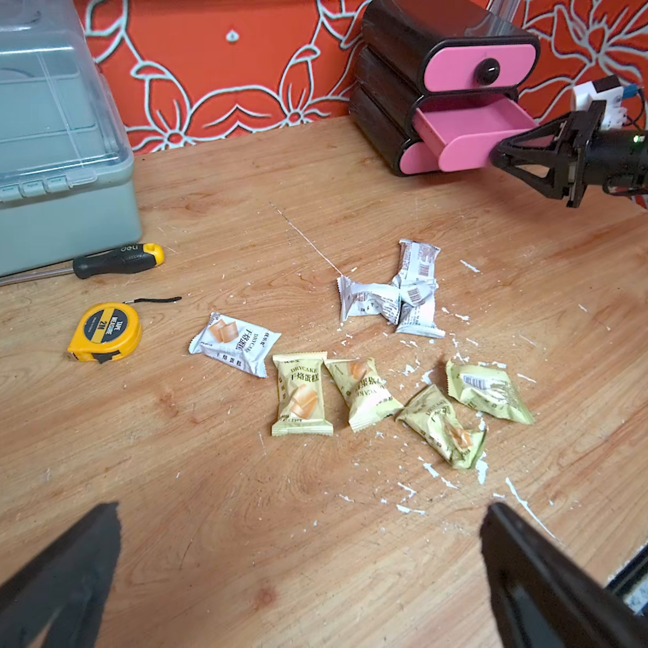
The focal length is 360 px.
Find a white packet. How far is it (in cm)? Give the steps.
Position in the image: (231, 341)
Edge pixels: (200, 331), (267, 354)
Span in pixels = √((267 − 200)² + (354 − 331)²) = 71 px
True span ≈ 7.4 cm
Distance from the camera = focal length × true span / span in pixels = 360 × 7.4 / 71 = 37.5 cm
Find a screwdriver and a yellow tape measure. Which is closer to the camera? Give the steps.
Screwdriver: pixel (137, 257), depth ≈ 41.9 cm
Yellow tape measure: pixel (108, 333), depth ≈ 35.5 cm
Depths: 35.5 < 41.9
Answer: yellow tape measure
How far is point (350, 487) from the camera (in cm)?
30.1
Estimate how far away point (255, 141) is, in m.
0.63
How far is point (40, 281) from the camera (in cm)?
41.3
